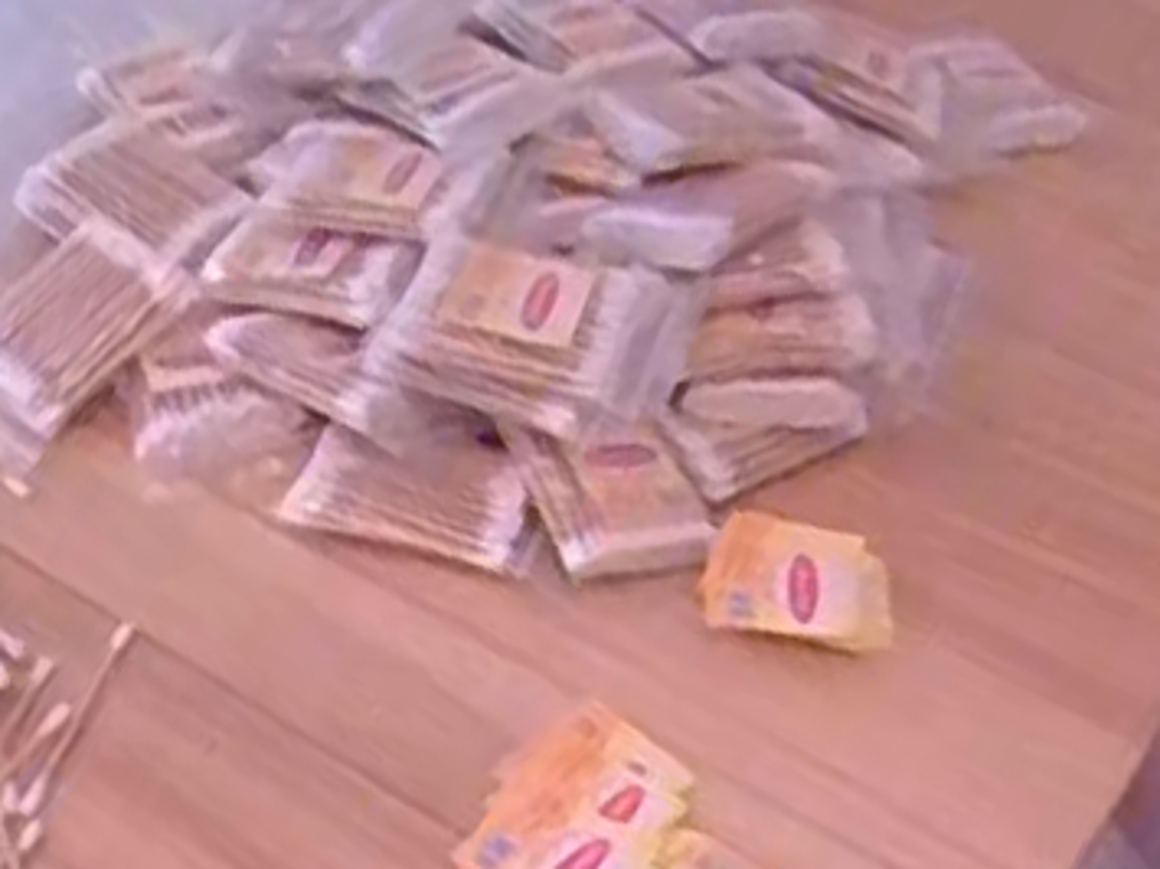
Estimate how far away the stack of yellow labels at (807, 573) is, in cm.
60.7
